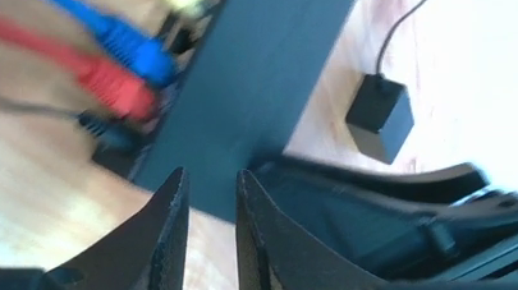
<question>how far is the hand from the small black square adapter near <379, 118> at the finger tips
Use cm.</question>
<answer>26 centimetres</answer>
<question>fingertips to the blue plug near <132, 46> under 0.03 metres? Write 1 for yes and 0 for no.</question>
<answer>0</answer>
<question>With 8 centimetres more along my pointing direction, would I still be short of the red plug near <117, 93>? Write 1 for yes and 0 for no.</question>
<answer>0</answer>
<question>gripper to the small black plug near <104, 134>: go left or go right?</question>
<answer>left</answer>
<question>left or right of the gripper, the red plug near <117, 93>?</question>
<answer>left</answer>
